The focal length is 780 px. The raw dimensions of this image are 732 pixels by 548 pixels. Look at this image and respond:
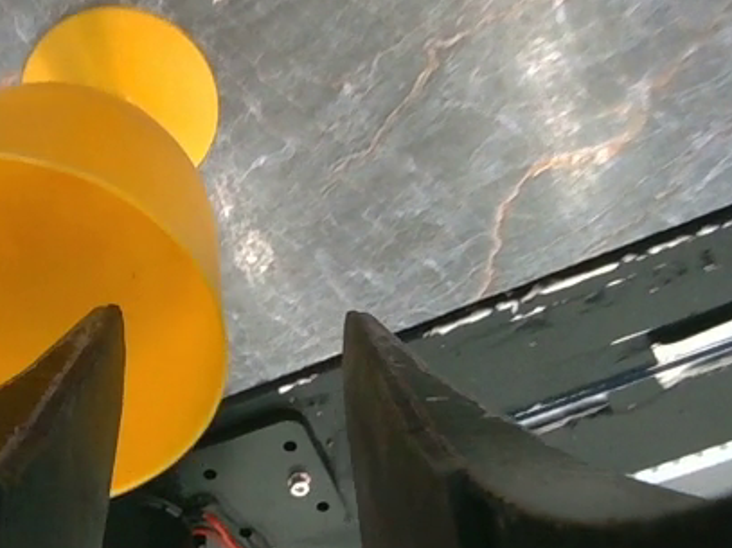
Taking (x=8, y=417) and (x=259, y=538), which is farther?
(x=259, y=538)

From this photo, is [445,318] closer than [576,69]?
No

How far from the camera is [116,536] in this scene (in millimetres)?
326

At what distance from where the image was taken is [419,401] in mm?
101

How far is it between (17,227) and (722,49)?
0.859 ft

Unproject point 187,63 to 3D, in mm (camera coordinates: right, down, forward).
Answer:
(-66, -77, 275)

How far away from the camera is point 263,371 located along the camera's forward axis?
1.133ft

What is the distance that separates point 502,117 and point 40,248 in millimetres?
192

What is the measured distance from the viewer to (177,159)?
0.159 meters

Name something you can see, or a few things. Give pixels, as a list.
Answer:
- yellow glass [13, 268]

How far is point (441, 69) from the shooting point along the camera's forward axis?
0.293 meters

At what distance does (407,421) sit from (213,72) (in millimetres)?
215

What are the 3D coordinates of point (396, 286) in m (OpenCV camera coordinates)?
(0.011, 0.005, 0.334)

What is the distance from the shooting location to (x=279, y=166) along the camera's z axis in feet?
0.988

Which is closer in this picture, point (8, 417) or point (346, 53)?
point (8, 417)

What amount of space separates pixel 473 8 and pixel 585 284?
129 mm

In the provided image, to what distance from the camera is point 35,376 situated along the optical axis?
0.103 m

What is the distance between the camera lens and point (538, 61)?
0.297 metres
